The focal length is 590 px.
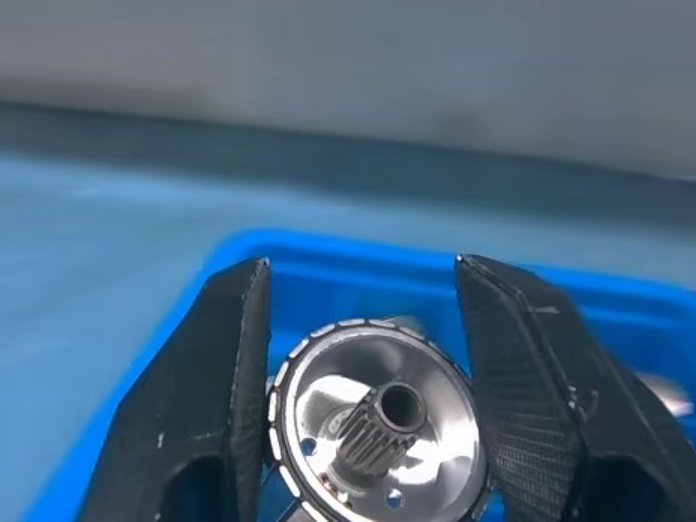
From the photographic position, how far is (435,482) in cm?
9.9

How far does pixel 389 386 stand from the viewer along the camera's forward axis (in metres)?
0.100

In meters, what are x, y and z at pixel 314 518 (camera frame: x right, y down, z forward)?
(-0.005, 0.039, 0.092)

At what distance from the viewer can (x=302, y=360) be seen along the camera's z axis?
0.107 meters

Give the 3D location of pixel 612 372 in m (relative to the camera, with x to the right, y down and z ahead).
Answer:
(0.030, 0.013, 0.071)

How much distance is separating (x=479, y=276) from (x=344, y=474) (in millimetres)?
38

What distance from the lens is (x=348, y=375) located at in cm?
10.8

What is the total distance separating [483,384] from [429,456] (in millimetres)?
18

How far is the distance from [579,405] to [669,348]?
0.786 ft

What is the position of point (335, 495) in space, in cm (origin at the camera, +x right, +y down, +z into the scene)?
(-0.2, 3.7, 9.4)

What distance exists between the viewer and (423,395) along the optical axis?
10.6 cm

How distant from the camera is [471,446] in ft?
0.330

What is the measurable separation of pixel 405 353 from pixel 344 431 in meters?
0.019

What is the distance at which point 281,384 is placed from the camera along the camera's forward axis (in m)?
0.103

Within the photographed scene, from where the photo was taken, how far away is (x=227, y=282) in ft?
0.280

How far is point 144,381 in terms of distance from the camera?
0.068 meters
